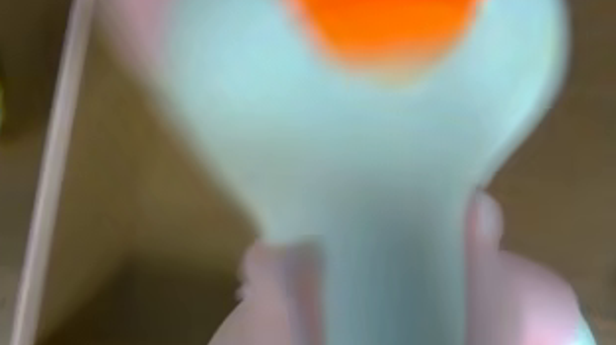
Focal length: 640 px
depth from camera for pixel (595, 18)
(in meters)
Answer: It's 0.360 m away.
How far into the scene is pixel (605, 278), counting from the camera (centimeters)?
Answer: 34.6 cm or so.
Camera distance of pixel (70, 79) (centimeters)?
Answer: The depth is 30.8 cm.
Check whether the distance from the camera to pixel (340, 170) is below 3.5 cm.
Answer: no
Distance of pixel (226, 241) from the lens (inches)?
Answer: 15.3 in, roughly.
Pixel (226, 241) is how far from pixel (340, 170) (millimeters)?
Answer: approx 308 mm
